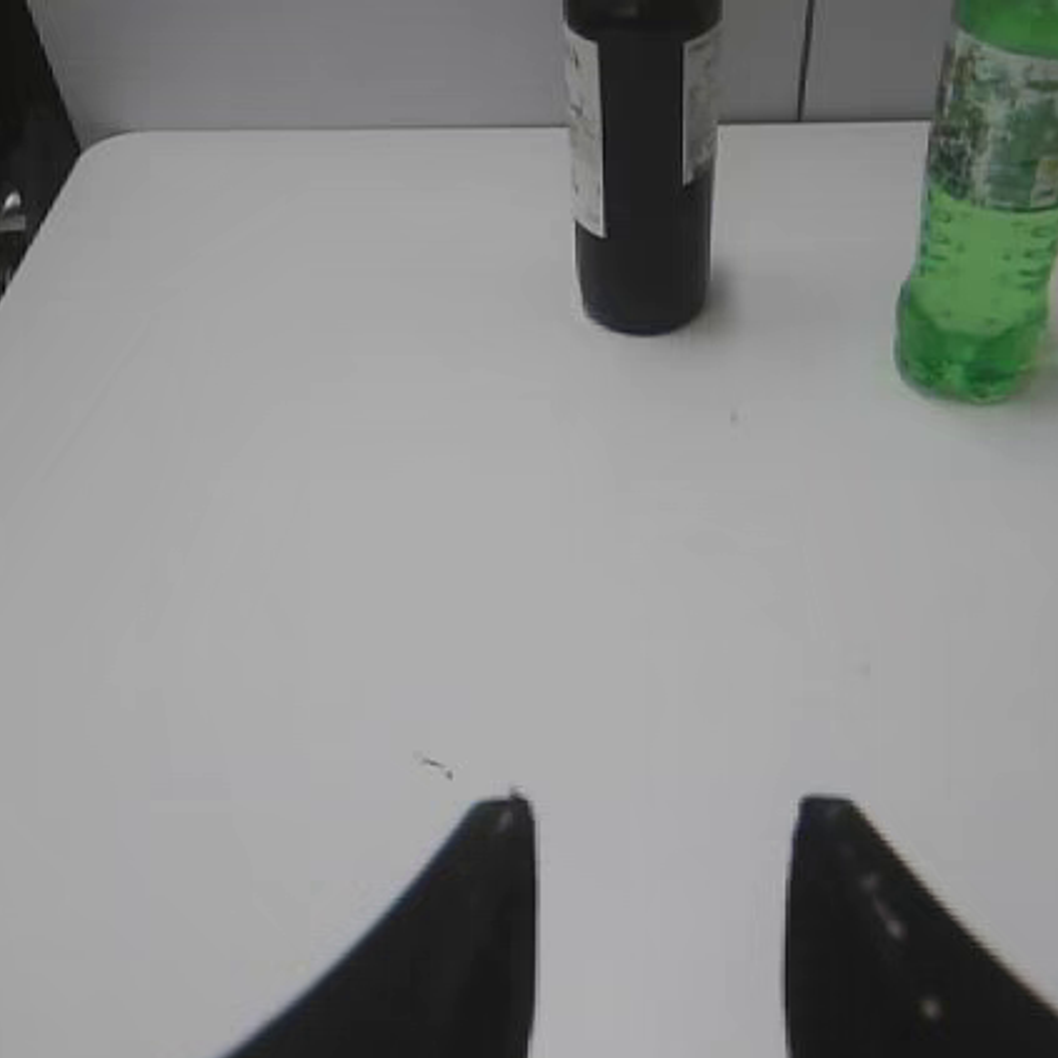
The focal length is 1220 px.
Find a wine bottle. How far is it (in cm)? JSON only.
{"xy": [641, 148], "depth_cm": 47.2}
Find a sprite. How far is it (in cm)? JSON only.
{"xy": [999, 216], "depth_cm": 43.3}
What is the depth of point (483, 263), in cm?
55.8
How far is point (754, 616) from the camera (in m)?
0.419
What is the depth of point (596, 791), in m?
0.372
